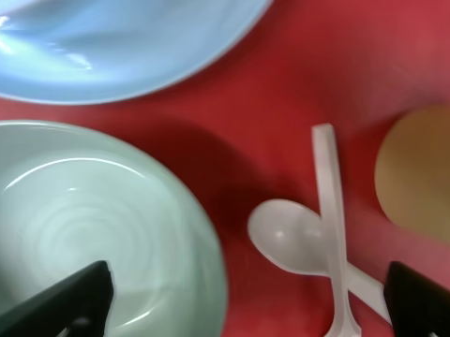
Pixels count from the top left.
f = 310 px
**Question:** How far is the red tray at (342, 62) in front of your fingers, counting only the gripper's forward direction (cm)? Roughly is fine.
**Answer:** around 9 cm

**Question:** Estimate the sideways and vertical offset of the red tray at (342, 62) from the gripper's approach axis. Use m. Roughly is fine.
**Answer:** right: 0.05 m, then up: 0.05 m

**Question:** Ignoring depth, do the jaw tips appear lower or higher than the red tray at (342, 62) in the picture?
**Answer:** lower

